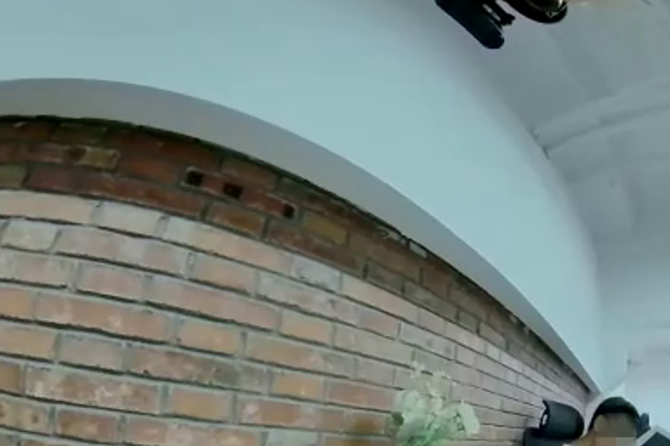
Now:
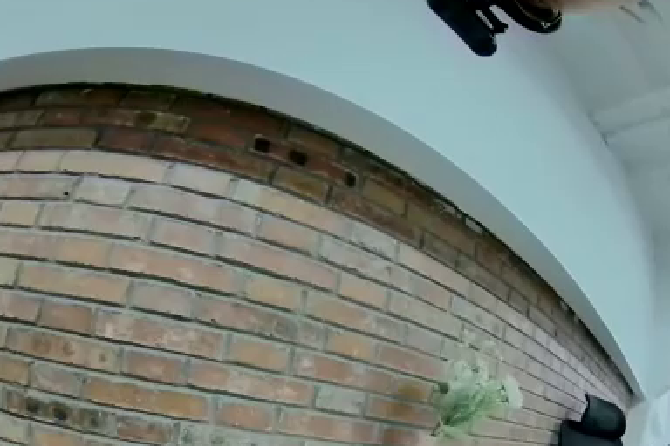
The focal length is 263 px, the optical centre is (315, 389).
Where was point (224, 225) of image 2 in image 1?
[154, 267]
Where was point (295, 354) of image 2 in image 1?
[238, 401]
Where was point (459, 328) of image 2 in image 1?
[410, 355]
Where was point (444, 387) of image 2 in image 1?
[398, 419]
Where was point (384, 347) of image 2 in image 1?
[333, 383]
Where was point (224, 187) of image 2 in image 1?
[153, 226]
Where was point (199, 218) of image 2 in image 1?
[128, 261]
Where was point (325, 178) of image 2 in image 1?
[261, 211]
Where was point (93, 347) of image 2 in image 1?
[24, 407]
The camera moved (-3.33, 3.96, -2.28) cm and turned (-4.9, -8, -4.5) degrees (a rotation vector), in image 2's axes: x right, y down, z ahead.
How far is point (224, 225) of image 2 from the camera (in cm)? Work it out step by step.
Match in image 1: (154, 267)
Lens distortion: too large to triangulate
Estimated depth ≈ 41.0 cm
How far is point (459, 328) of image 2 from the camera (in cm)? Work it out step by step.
Match in image 1: (410, 355)
Lens distortion: too large to triangulate
Estimated depth ≈ 61.4 cm
